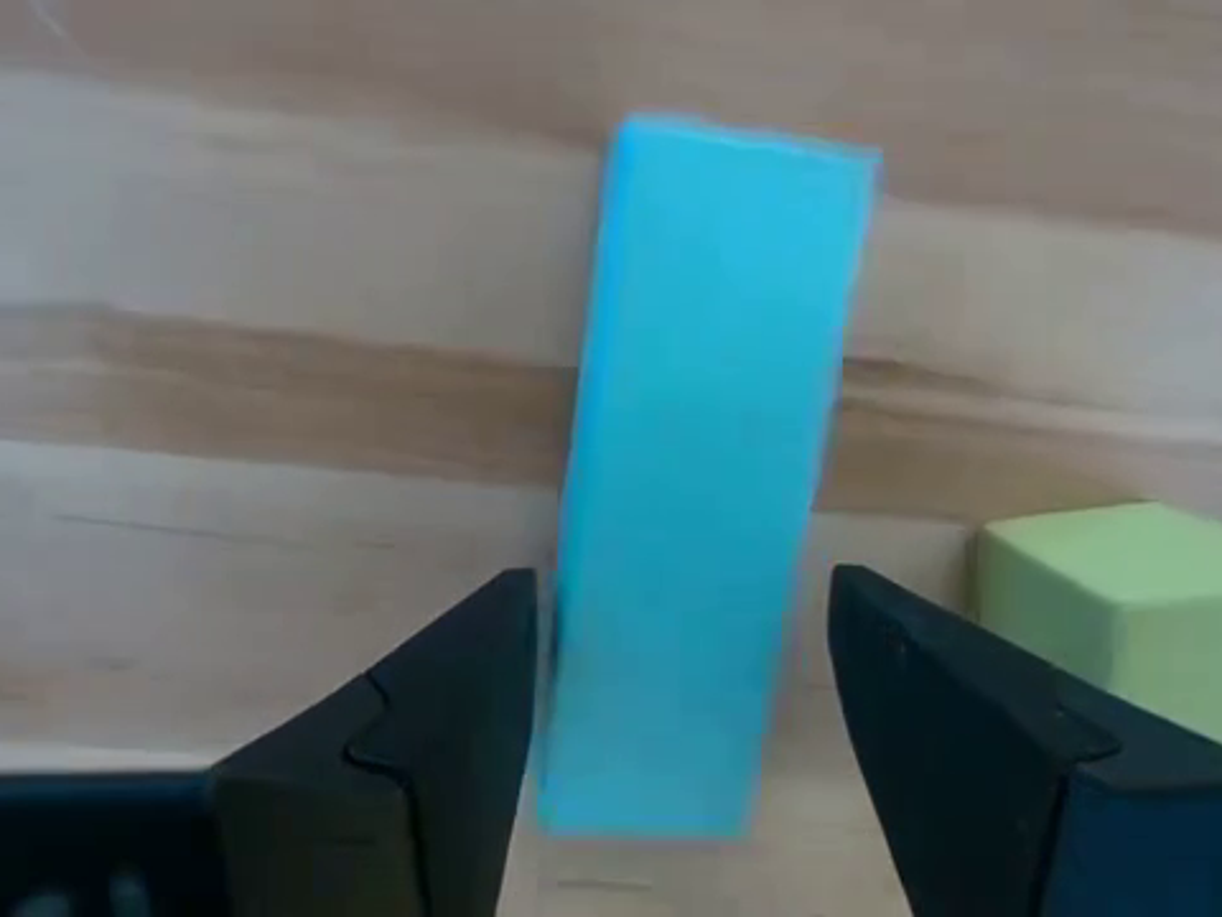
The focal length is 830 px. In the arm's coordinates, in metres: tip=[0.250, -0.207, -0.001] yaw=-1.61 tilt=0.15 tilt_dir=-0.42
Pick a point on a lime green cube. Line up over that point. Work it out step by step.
Lime green cube: pixel (1162, 625)
Going straight down, the gripper lands at: (693, 600)
Error right in the image ≈ 0.054 m
Error up in the image ≈ 0.001 m
Image right, in the arm's axes = (cos(yaw), sin(yaw)) = (cos(-1.61), sin(-1.61)) = (-0.039, -0.999)
Image up, in the arm's axes = (-sin(yaw), cos(yaw)) = (0.999, -0.039)
Move = error right · image right + error up · image up = 0.054 · (-0.039, -0.999) + 0.001 · (0.999, -0.039) = (-0.001, -0.054) m
Goal = tip + move = (0.250, -0.207) + (-0.001, -0.054) = (0.249, -0.261) m
Distance to move = √((-0.001)² + (-0.054)²) = 0.054 m
Lined up before the move (within 0.02 m)? 0.054 ≥ 0.02, so no
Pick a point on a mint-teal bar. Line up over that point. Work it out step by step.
Mint-teal bar: pixel (703, 485)
Going straight down, the gripper lands at: (693, 600)
Error right in the image ≈ 0.000 m
Error up in the image ≈ 0.017 m
Image right, in the arm's axes = (cos(yaw), sin(yaw)) = (cos(-1.61), sin(-1.61)) = (-0.039, -0.999)
Image up, in the arm's axes = (-sin(yaw), cos(yaw)) = (0.999, -0.039)
Move = error right · image right + error up · image up = 0.000 · (-0.039, -0.999) + 0.017 · (0.999, -0.039) = (0.017, -0.001) m
Goal = tip + move = (0.250, -0.207) + (0.017, -0.001) = (0.267, -0.208) m
Distance to move = √(0.017² + (-0.001)²) = 0.017 m
Lined up before the move (within 0.02 m)? 0.017 < 0.02, so yes
